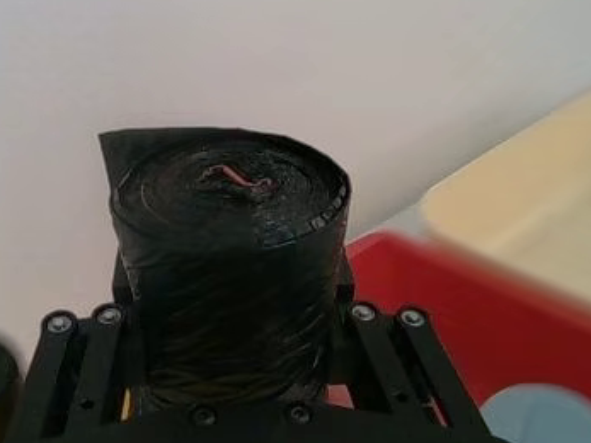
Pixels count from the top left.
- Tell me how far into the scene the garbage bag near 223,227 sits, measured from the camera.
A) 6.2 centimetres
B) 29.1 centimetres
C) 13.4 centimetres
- C
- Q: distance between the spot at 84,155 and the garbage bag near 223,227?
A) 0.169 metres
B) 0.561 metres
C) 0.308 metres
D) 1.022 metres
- C
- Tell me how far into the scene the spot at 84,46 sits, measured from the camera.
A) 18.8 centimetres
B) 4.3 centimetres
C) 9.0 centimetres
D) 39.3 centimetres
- D
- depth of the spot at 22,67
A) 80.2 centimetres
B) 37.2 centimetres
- B
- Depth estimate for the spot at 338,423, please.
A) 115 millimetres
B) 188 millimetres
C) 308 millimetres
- A
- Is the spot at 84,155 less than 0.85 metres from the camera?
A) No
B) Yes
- B
